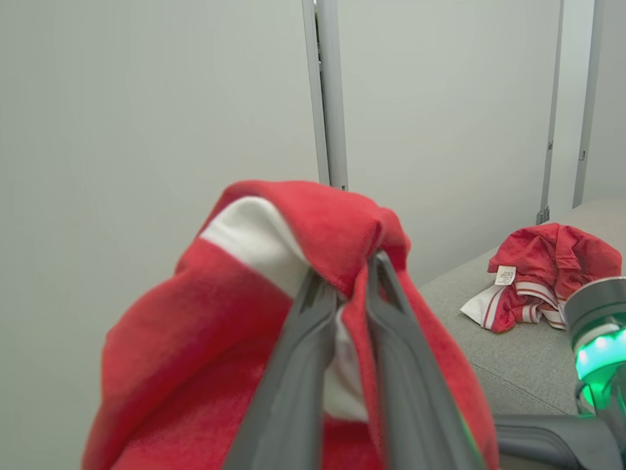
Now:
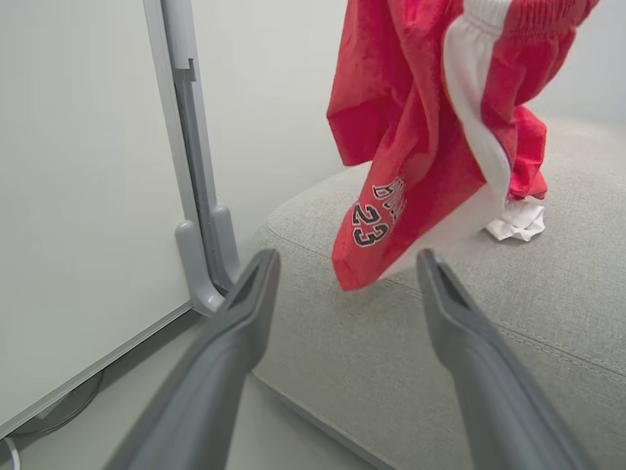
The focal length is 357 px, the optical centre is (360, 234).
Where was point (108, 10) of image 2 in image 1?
[299, 164]
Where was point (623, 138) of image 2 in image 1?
out of view
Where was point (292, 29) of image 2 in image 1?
[417, 150]
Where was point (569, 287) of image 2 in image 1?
out of view
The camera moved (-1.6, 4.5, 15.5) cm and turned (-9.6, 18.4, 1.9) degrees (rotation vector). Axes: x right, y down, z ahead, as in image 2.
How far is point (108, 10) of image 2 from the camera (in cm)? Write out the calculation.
In image 1: (299, 164)
Lens distortion: too large to triangulate
Depth ≈ 43.5 cm
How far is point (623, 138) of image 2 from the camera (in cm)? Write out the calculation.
In image 1: out of view, so can't triangulate
Depth ≈ 77.6 cm
